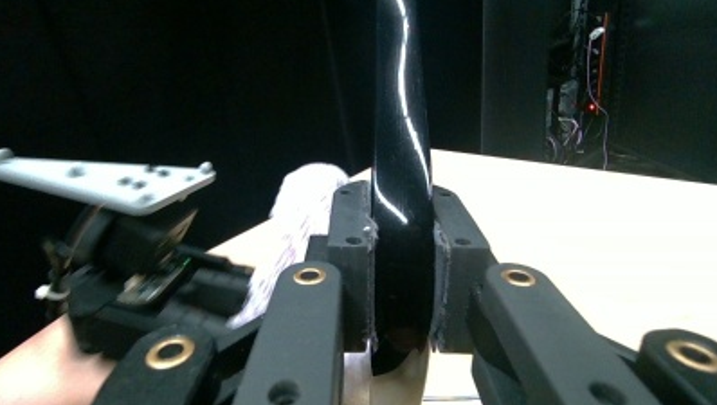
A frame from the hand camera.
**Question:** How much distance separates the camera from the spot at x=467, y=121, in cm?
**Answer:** Roughly 139.7cm.

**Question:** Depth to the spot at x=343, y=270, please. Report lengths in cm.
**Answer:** It's about 8.0cm away.

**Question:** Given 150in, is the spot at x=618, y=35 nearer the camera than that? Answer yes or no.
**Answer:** Yes.

